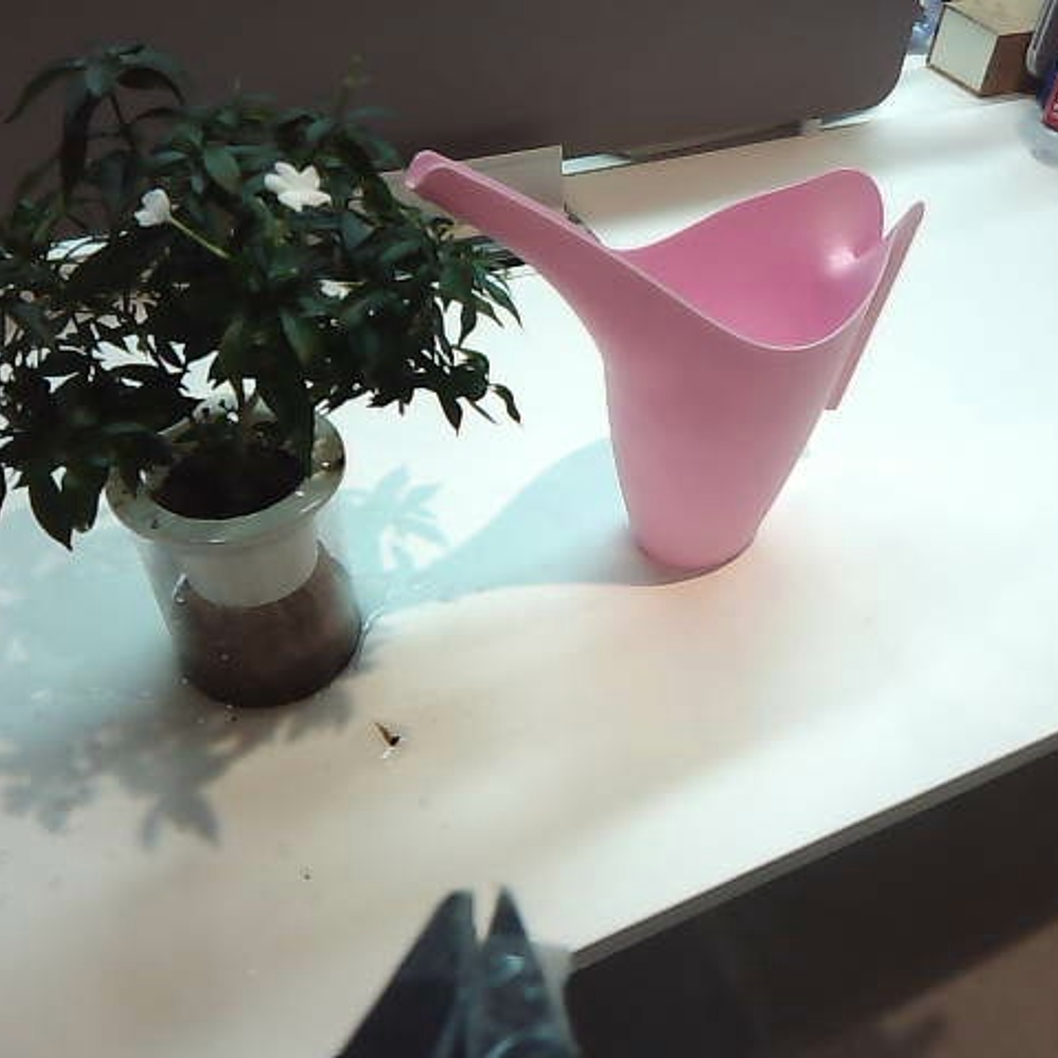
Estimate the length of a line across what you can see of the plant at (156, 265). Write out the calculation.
Real span ~ 18.5 cm
Edge pixels: (100, 50), (207, 457)
Span in pixels = sqrt((207 - 100)**2 + (457 - 50)**2) = 421 px
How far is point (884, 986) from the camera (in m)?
1.21
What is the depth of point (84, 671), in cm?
56.5
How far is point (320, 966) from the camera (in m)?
0.46
